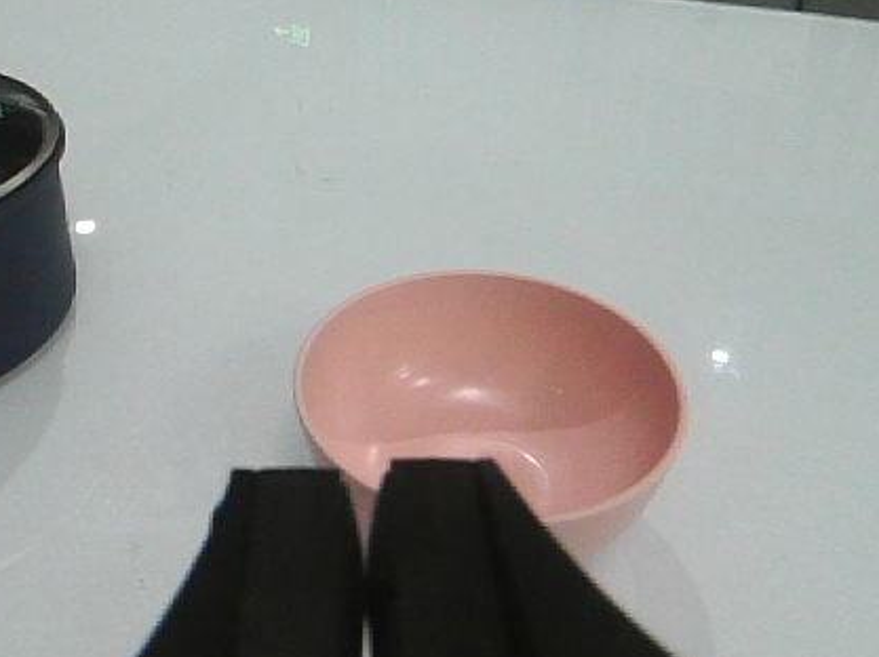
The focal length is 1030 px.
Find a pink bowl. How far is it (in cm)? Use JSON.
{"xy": [492, 388], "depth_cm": 41.4}
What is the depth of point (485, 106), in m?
0.680
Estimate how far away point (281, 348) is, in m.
0.467
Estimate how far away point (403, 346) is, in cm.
40.9
